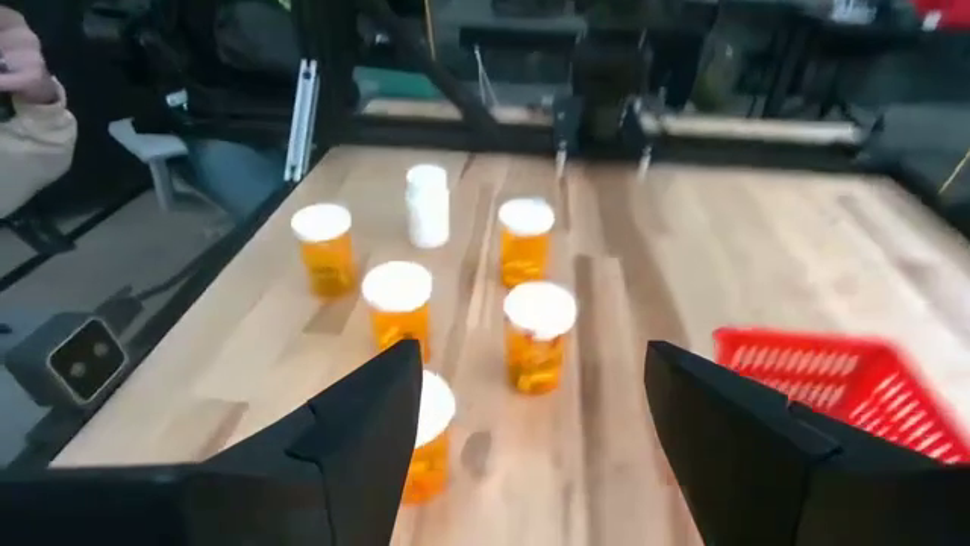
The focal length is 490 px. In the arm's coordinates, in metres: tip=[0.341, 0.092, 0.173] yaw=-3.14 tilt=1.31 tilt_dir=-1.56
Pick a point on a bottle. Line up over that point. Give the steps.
Bottle: at (426, 194)
Where the gripper would land: below the image
Offset right in the image ≈ -0.074 m
Offset up in the image ≈ 0.325 m
Image right, in the arm's axes = (cos(yaw), sin(yaw)) = (cos(-3.14), sin(-3.14)) = (-1.000, -0.002)
Image up, in the arm's axes = (-sin(yaw), cos(yaw)) = (0.002, -1.000)
Move = offset right · image right + offset up · image up = -0.074 · (-1.000, -0.002) + 0.325 · (0.002, -1.000) = (0.075, -0.325) m
Goal = tip + move = (0.341, 0.092) + (0.075, -0.325) = (0.416, -0.233) m
Length of the move = √(0.075² + (-0.325)²) = 0.334 m
Already lined up (within 0.02 m)? 0.334 ≥ 0.02, so no
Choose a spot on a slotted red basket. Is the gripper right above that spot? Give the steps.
Slotted red basket: at (846, 376)
Where the gripper would land: below the image
Offset right in the image ≈ 0.213 m
Offset up in the image ≈ 0.141 m
Image right, in the arm's axes = (cos(yaw), sin(yaw)) = (cos(-3.14), sin(-3.14)) = (-1.000, -0.002)
Image up, in the arm's axes = (-sin(yaw), cos(yaw)) = (0.002, -1.000)
Move = offset right · image right + offset up · image up = 0.213 · (-1.000, -0.002) + 0.141 · (0.002, -1.000) = (-0.213, -0.141) m
Goal = tip + move = (0.341, 0.092) + (-0.213, -0.141) = (0.128, -0.049) m
Length of the move = √((-0.213)² + (-0.141)²) = 0.255 m
Lined up (within 0.02 m)? 0.255 ≥ 0.02, so no
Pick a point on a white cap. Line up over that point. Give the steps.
White cap: at (540, 302)
Where the gripper would land: below the image
Offset right in the image ≈ 0.016 m
Offset up in the image ≈ 0.170 m
Image right, in the arm's axes = (cos(yaw), sin(yaw)) = (cos(-3.14), sin(-3.14)) = (-1.000, -0.002)
Image up, in the arm's axes = (-sin(yaw), cos(yaw)) = (0.002, -1.000)
Move = offset right · image right + offset up · image up = 0.016 · (-1.000, -0.002) + 0.170 · (0.002, -1.000) = (-0.016, -0.170) m
Goal = tip + move = (0.341, 0.092) + (-0.016, -0.170) = (0.325, -0.078) m
Length of the move = √((-0.016)² + (-0.170)²) = 0.171 m
Already lined up (within 0.02 m)? 0.171 ≥ 0.02, so no
